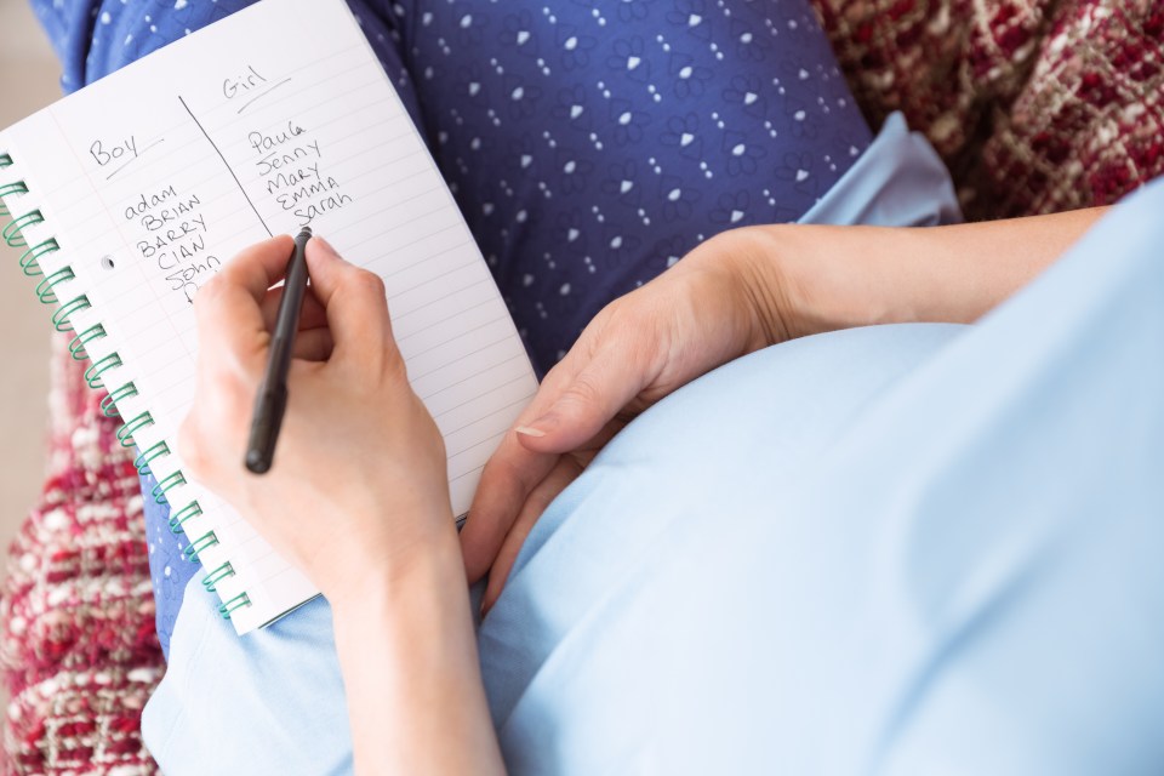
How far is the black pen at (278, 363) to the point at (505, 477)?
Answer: Just about 147 mm.
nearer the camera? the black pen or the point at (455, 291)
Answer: The black pen, I think.
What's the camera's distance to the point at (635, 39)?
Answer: About 604 mm from the camera.
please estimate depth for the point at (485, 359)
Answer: 552 mm from the camera.
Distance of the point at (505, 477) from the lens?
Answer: Somewhere near 529 mm.
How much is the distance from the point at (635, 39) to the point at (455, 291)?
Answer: About 165 mm apart.
